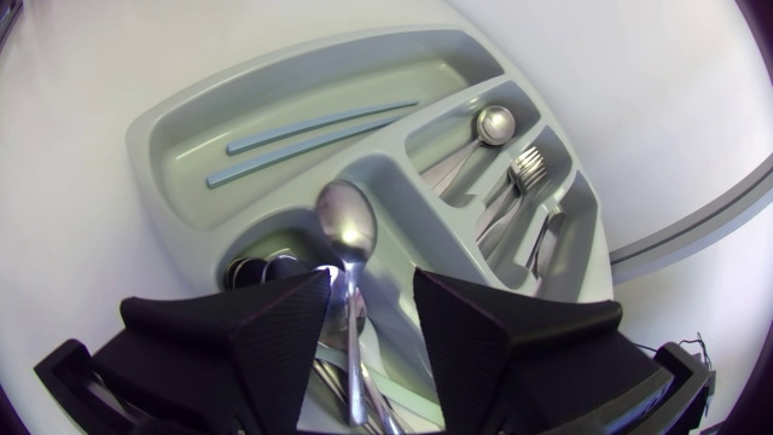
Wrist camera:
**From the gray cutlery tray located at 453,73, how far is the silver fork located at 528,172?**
Roughly 6.0 inches.

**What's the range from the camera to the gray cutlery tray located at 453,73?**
Roughly 12.2 inches.

